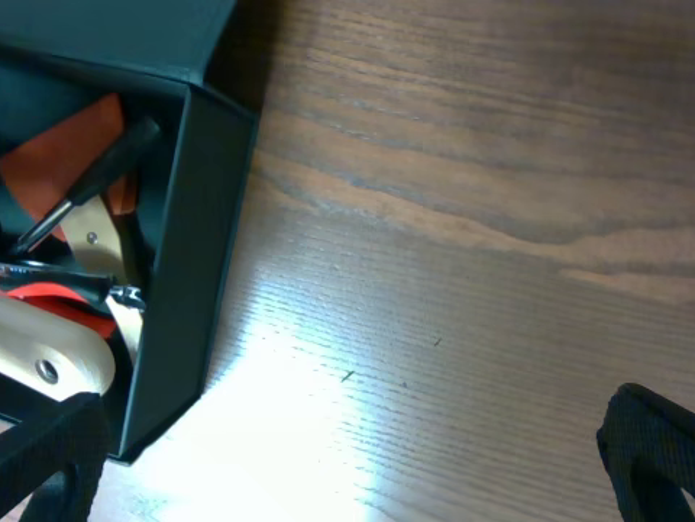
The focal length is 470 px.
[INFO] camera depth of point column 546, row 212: 26.0 cm
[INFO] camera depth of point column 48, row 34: 20.4 cm
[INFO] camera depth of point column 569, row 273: 26.2 cm
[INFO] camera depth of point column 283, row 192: 27.8 cm
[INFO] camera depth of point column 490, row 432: 27.7 cm
